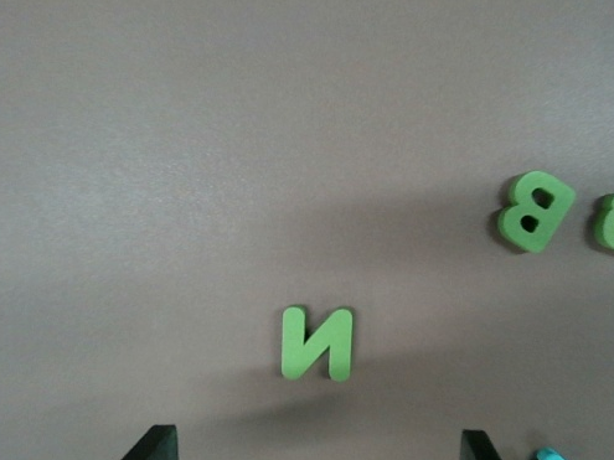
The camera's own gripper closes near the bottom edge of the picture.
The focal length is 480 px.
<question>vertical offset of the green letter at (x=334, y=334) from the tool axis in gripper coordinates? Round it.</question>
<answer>up: 0.03 meters</answer>
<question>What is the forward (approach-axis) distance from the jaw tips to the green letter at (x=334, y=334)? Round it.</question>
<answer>0.05 meters</answer>
